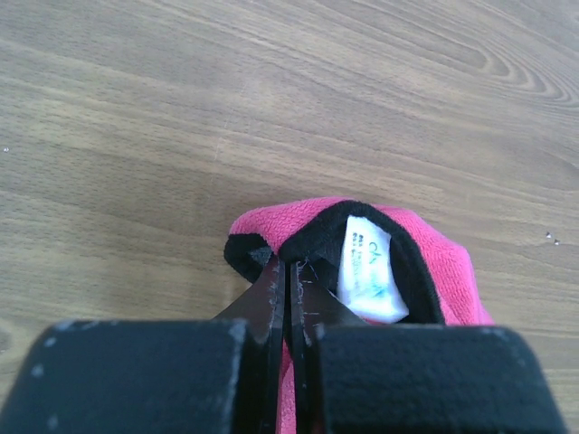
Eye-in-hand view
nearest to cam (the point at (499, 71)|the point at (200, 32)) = The point at (200, 32)
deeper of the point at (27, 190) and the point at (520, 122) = The point at (520, 122)
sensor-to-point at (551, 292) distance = 0.27 meters
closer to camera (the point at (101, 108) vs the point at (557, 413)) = The point at (557, 413)
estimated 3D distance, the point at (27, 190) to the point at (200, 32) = 0.12 meters
